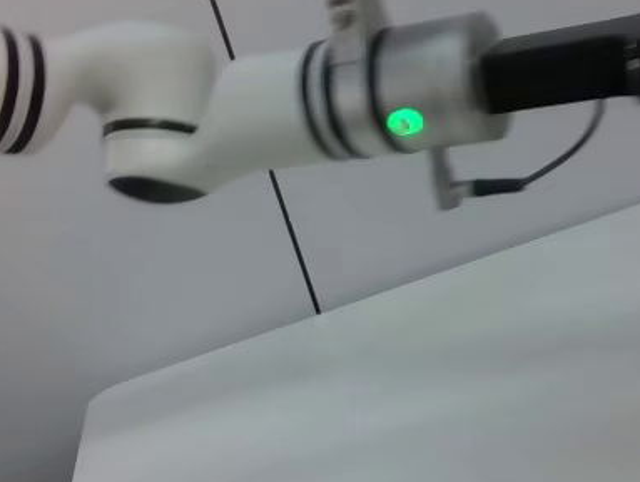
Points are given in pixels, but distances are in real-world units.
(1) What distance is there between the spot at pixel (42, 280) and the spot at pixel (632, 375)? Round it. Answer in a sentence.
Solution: The segment joining the spot at pixel (42, 280) and the spot at pixel (632, 375) has a length of 47 cm.
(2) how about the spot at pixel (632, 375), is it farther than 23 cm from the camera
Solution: yes
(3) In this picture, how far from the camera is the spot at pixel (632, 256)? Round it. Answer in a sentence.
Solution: Along the camera's viewing axis, the spot at pixel (632, 256) is 75 cm out.
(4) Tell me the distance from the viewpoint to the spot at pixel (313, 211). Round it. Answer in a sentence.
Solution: The depth of the spot at pixel (313, 211) is 84 cm.
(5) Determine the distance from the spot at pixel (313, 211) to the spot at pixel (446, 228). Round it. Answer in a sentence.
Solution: The straight-line distance between the spot at pixel (313, 211) and the spot at pixel (446, 228) is 12 cm.
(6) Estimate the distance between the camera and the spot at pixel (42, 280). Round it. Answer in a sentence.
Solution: As far as I can tell, the spot at pixel (42, 280) is 82 cm from the camera.
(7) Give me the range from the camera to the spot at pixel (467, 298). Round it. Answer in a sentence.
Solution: The spot at pixel (467, 298) is at a depth of 77 cm.
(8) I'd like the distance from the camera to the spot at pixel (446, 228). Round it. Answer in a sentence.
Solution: From the lens, the spot at pixel (446, 228) is about 86 cm away.
